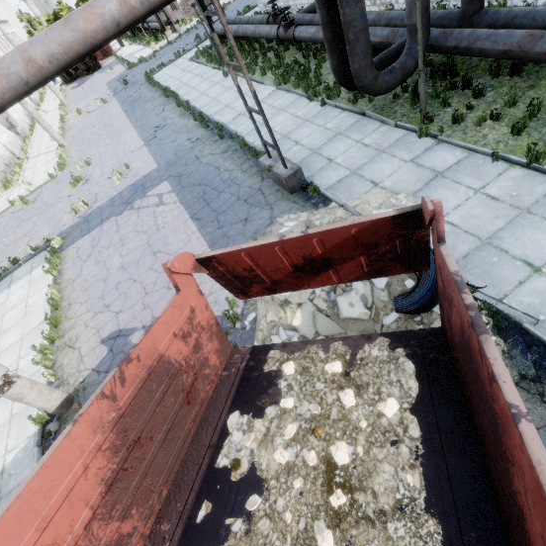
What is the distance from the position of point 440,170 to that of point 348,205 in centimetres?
222

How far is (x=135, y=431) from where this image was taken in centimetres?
302

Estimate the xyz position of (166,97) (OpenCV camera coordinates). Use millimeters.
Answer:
(-6838, -11321, 20904)

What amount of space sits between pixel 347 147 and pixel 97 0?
21.8 feet

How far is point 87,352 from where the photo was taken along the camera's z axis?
27.9 feet

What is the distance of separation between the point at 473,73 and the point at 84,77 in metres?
51.0

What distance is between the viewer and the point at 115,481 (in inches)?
108

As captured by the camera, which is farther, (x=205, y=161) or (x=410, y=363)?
(x=205, y=161)

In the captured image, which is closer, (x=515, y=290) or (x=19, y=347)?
(x=515, y=290)

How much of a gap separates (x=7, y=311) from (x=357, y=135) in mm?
13539

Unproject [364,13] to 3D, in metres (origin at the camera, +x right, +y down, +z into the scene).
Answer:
(2.13, -6.01, 7.43)

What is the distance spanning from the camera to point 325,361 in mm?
3972

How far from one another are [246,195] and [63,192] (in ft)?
41.9

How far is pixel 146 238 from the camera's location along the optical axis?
1095 centimetres

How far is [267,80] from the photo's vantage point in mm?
15724

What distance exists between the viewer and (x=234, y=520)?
275 centimetres

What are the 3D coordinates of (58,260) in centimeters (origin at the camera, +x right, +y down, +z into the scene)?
(-831, -46, 1253)

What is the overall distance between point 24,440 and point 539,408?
1018 cm

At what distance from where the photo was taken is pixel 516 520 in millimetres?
1729

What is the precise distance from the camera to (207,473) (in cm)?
327

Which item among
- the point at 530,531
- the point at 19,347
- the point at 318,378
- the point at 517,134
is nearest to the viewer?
the point at 530,531

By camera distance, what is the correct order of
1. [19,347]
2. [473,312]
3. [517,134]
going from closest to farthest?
[473,312], [517,134], [19,347]

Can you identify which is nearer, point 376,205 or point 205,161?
point 376,205
